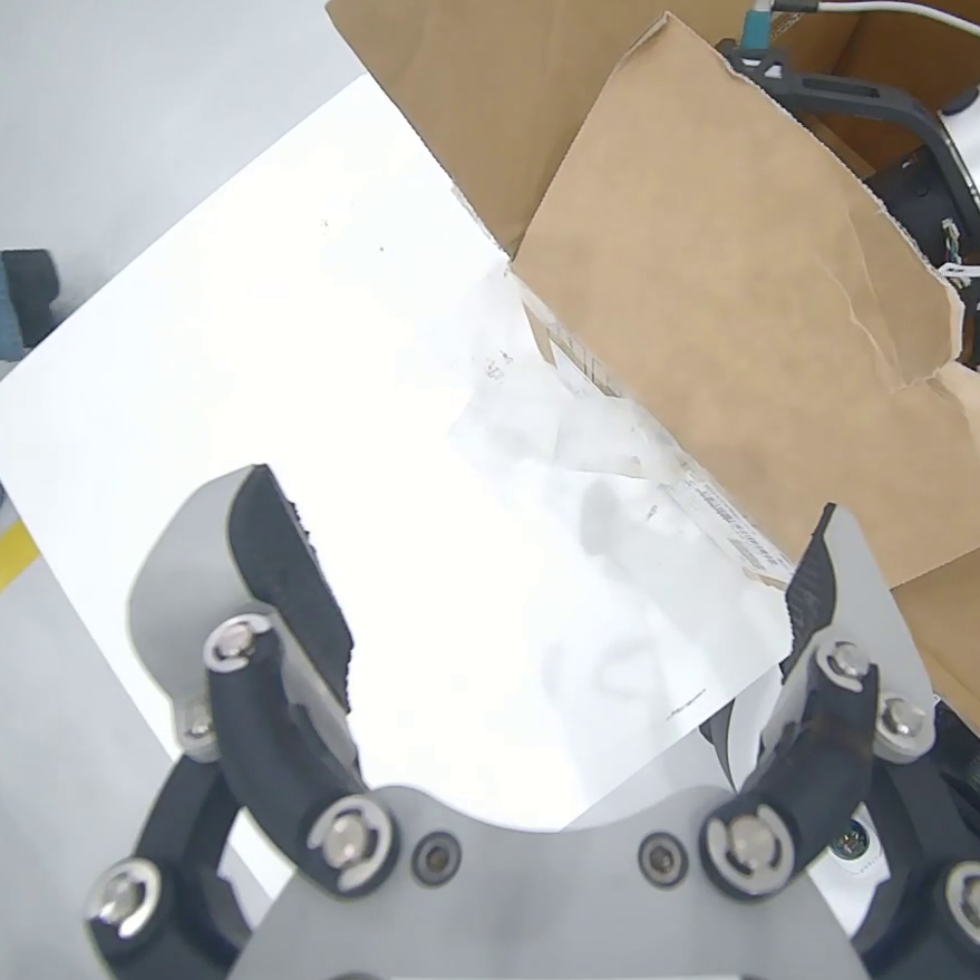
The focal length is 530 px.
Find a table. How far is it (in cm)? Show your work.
Location: (308, 337)
Endpoints: (141, 257), (590, 806)
Size in pixels = sqrt((590 - 141)^2 + (806 - 257)^2) = 709 px
Physical size: about 59.9 cm
Depth = focal length * physical size / size in pixels = 530 * 59.9 / 709 = 44.8 cm
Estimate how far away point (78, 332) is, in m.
0.449
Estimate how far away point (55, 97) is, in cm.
116.2
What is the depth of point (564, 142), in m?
0.248
